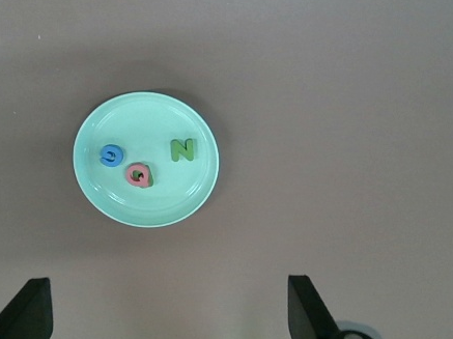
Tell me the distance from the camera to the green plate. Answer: 0.553 m
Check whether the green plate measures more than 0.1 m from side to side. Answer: yes
